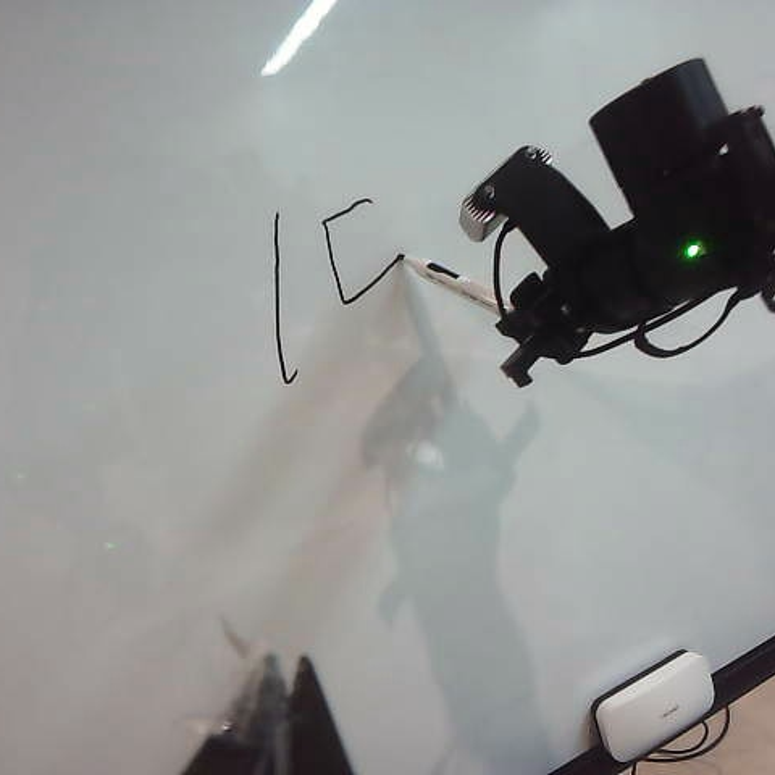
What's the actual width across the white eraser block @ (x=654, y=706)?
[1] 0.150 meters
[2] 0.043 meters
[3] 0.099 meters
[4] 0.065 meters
4
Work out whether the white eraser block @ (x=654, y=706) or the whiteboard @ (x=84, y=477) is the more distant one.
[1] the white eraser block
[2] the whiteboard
1
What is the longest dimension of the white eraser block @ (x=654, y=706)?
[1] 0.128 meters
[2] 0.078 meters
1
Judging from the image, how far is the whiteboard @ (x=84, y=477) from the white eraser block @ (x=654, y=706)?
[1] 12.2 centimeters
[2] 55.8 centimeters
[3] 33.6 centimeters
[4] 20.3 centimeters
2
